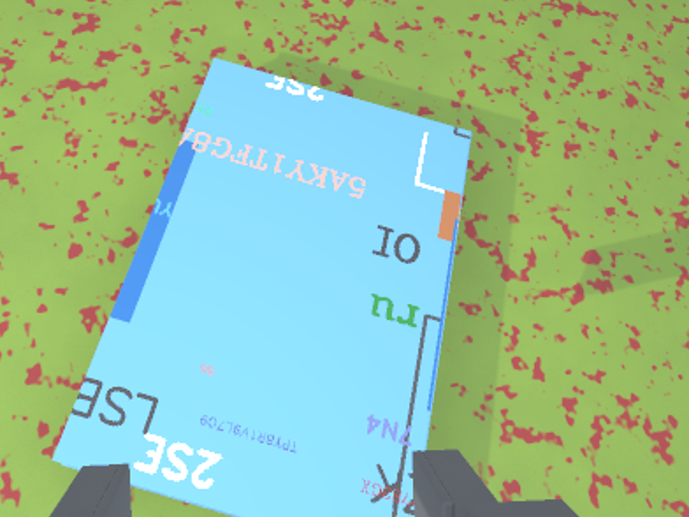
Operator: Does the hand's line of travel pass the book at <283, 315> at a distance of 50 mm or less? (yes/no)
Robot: Yes
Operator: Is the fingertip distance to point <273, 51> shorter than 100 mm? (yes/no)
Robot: No
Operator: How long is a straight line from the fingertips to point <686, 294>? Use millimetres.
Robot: Roughly 266 mm
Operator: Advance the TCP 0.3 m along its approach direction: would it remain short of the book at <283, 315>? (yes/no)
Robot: No
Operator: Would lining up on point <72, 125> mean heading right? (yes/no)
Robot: No
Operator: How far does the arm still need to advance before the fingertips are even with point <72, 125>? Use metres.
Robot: Roughly 0.170 m
